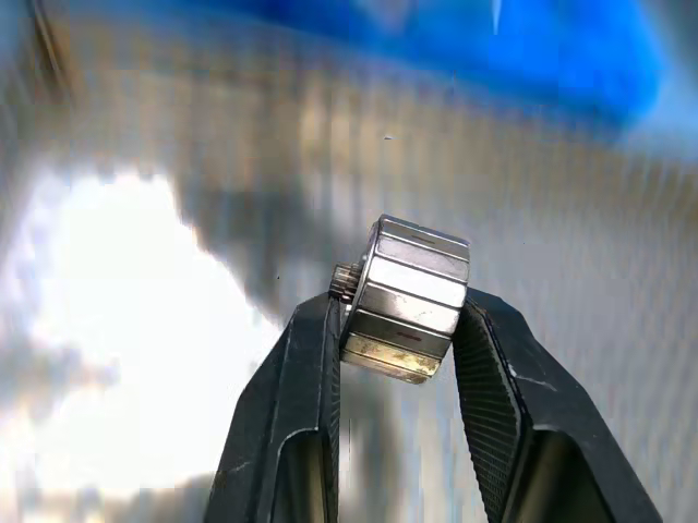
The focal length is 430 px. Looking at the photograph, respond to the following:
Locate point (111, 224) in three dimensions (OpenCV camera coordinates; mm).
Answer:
(-81, -14, 148)

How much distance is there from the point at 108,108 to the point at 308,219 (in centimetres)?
8.8

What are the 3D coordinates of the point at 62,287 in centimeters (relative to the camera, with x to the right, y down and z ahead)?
(-9.0, 0.7, 13.5)

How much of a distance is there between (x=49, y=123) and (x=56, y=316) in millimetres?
74

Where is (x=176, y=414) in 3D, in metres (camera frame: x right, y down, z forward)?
(-0.050, 0.045, 0.127)

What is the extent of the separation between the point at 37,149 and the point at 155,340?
8.3cm

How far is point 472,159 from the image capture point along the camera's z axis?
213 millimetres

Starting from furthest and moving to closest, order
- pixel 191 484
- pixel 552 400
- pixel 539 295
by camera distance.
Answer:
pixel 539 295, pixel 191 484, pixel 552 400

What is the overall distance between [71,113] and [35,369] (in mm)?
95

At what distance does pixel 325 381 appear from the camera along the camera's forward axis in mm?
67

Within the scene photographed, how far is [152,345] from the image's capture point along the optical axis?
0.13 metres

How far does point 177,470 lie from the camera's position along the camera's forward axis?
120 mm

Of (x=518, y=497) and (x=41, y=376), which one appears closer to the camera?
(x=518, y=497)

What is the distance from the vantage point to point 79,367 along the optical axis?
12.7 cm

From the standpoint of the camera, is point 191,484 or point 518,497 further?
point 191,484

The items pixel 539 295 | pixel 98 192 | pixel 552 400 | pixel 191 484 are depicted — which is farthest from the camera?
pixel 539 295

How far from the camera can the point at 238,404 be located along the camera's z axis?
0.07m

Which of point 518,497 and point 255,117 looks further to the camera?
point 255,117

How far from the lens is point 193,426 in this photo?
12.8 cm

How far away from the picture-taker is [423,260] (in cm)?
9.1

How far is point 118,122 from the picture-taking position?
6.41 inches

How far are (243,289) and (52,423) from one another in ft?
0.22

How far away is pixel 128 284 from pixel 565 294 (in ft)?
0.61
